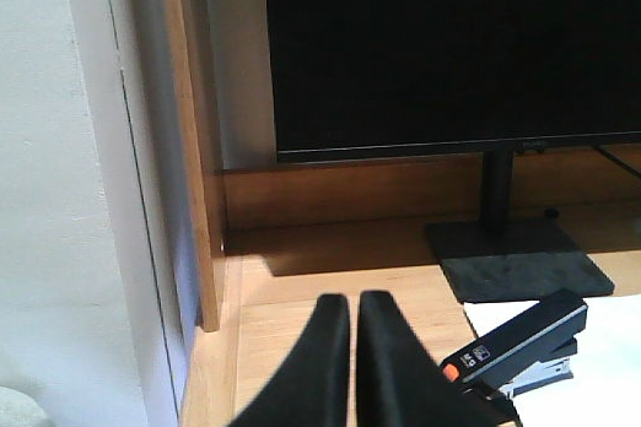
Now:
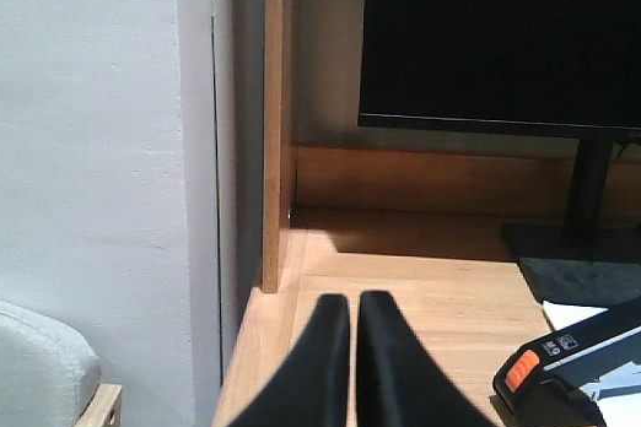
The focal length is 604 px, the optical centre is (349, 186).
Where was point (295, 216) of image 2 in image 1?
[228, 245]
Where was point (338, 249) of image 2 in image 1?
[273, 274]
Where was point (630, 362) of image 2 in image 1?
[537, 362]
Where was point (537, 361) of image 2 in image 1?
[456, 374]
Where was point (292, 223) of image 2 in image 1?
[226, 252]
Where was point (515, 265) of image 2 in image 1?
[438, 267]
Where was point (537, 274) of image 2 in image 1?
[457, 275]
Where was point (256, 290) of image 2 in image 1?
[198, 329]
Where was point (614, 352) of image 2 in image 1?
[522, 356]
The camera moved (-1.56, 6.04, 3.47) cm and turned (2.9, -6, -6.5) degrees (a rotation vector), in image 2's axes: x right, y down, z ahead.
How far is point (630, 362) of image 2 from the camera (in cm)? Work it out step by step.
Match in image 1: (537, 362)
Lens distortion: small
Corrected for the turn = (537, 362) rotated by (-2.9, 6, 6.5) degrees = (588, 428)
Shift in y = 428 - 362 = 66 px
Pixels from centre = 428 - 186 = 242 px
Depth = (focal length × move down - pixels from centre × move ahead) / shift = (604 × 6.04 - 242 × 3.47) / 66 = (3648.16 - 839.74) / 66 = 2808.42 / 66 = 42.6 cm
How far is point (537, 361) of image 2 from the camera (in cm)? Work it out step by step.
Match in image 1: (456, 374)
Lens distortion: small
Corrected for the turn = (456, 374) rotated by (-2.9, 6, 6.5) degrees = (500, 428)
Shift in y = 428 - 361 = 67 px
Pixels from centre = 428 - 186 = 242 px
Depth = (focal length × move down - pixels from centre × move ahead) / shift = (604 × 6.04 - 242 × 3.47) / 67 = (3648.16 - 839.74) / 67 = 2808.42 / 67 = 41.9 cm
